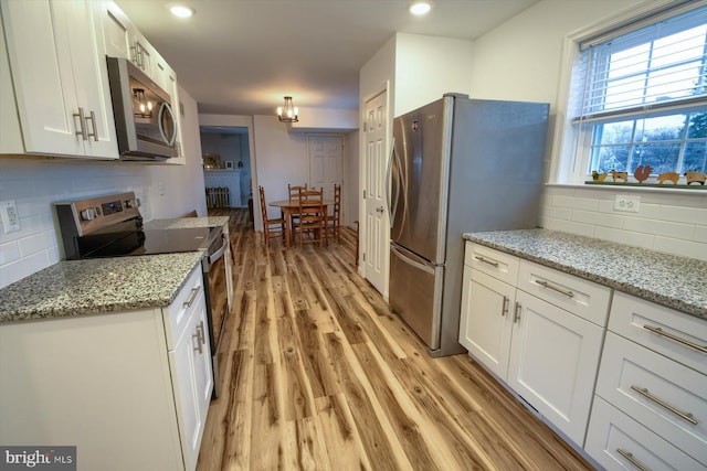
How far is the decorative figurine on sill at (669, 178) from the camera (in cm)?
146.5
